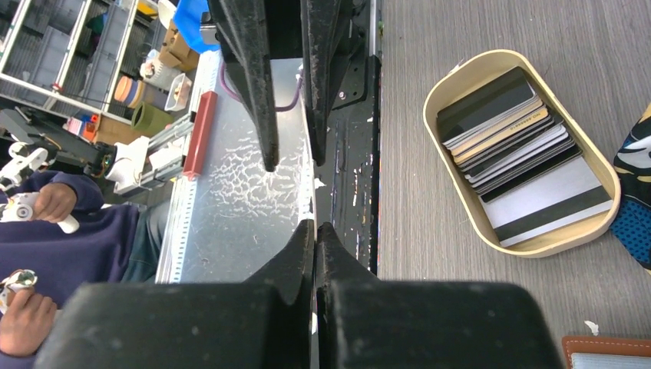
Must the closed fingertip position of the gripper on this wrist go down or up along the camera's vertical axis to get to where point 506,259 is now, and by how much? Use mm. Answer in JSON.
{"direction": "down", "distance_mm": 45}

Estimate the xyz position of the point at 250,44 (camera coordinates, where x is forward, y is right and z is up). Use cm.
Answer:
(12.1, -2.6, 5.3)

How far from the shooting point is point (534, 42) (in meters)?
0.327

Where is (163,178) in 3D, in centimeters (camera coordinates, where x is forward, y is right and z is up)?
(86.0, -41.0, 2.6)

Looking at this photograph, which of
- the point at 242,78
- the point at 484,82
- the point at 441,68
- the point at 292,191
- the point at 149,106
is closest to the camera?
the point at 242,78

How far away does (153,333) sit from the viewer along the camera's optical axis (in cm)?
3.1

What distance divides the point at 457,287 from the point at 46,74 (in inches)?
157.27

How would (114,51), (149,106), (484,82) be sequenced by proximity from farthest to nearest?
(114,51)
(149,106)
(484,82)

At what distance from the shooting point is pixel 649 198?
22.9 cm

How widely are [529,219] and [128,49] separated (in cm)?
423.0

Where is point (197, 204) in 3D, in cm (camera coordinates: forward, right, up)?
(70.7, -26.4, -3.3)

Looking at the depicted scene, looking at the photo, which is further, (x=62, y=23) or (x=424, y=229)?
(x=62, y=23)

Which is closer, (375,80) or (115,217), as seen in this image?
(375,80)

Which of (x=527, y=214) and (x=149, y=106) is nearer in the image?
(x=527, y=214)

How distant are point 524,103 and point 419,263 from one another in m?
0.180

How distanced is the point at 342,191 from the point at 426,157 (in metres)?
0.121

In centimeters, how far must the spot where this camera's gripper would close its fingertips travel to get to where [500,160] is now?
22.2

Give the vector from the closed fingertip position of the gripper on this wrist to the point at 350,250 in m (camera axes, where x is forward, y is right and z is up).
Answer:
(0.263, 0.039, -0.058)

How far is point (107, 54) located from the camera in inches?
130.70

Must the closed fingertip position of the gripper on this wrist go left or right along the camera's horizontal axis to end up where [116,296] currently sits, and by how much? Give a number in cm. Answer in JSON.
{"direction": "left", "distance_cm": 1.8}

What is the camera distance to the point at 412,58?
42.6cm

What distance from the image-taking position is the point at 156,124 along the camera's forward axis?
120.21 inches

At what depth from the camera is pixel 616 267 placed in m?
0.244

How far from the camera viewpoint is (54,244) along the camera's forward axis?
873 mm

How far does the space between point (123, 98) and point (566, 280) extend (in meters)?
3.691

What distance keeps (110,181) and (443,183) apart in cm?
96.7

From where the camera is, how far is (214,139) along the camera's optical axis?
2.399ft
